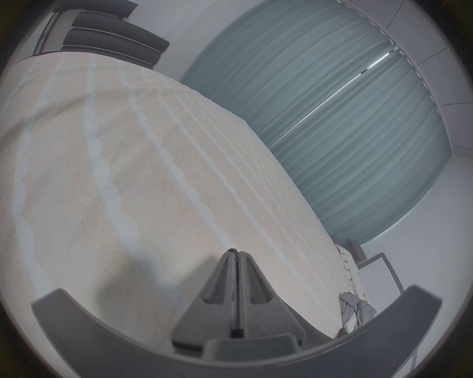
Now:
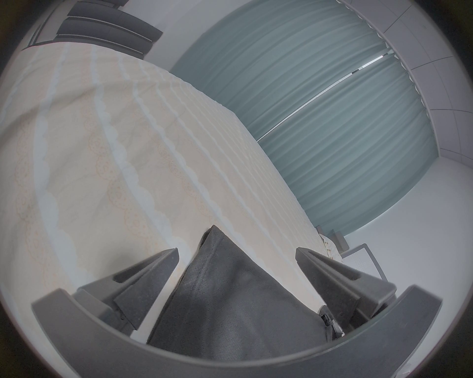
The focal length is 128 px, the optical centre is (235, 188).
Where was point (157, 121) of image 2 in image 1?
[154, 130]
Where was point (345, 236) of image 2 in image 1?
[362, 245]
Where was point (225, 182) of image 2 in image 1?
[233, 198]
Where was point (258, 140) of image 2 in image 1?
[269, 148]
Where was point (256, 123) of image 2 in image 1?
[267, 130]
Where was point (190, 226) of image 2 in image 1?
[186, 261]
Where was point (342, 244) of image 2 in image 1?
[359, 254]
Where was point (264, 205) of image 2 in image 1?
[279, 221]
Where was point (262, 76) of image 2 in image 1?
[271, 82]
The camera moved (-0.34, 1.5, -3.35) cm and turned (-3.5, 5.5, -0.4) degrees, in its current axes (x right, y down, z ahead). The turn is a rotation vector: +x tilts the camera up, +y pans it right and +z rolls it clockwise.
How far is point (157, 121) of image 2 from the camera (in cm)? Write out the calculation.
In image 1: (154, 130)
Lens distortion: too large to triangulate
Estimated depth ≈ 16.5 cm
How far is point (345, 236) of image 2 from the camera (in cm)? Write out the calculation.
In image 1: (362, 245)
Lens distortion: too large to triangulate
Estimated depth ≈ 132.1 cm
